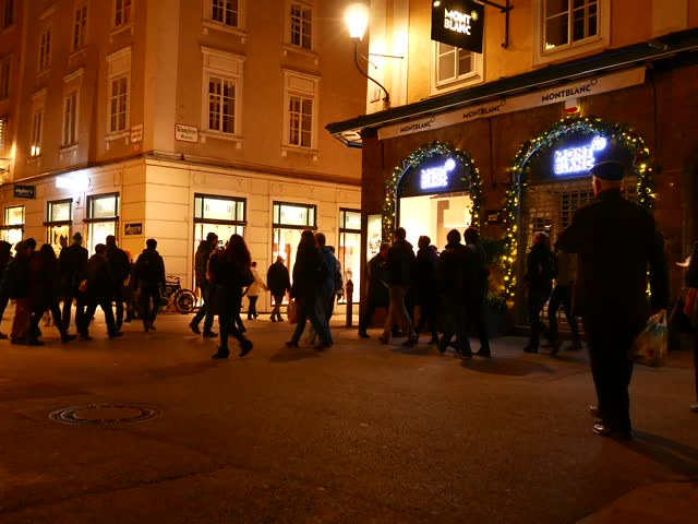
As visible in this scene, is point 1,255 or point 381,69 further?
point 381,69

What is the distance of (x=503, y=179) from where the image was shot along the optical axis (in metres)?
14.6

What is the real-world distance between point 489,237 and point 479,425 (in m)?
9.02

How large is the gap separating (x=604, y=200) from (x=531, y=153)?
8674 mm

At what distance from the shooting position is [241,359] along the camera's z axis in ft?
33.5

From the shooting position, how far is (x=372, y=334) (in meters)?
14.6

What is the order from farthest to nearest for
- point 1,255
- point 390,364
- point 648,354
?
point 1,255 > point 390,364 > point 648,354

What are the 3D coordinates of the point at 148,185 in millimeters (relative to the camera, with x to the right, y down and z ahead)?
(-6137, -2358, 22232)

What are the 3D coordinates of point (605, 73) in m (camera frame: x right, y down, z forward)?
(4.35, -3.19, 12.65)

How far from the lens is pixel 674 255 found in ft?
38.7

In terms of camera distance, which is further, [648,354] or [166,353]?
[166,353]

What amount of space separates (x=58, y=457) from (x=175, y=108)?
19.4m

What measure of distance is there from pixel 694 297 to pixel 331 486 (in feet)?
13.6

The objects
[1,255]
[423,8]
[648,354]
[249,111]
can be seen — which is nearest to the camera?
[648,354]

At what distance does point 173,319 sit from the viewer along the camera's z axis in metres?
18.6

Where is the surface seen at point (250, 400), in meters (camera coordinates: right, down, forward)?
(-0.96, 1.33, 7.06)

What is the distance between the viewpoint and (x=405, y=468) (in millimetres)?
4763

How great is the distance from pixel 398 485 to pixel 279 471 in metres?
0.77

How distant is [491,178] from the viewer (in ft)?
48.8

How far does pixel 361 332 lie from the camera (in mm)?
14009

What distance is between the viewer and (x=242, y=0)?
24.6 meters

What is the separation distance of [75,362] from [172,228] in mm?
13518

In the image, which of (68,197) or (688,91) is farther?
(68,197)
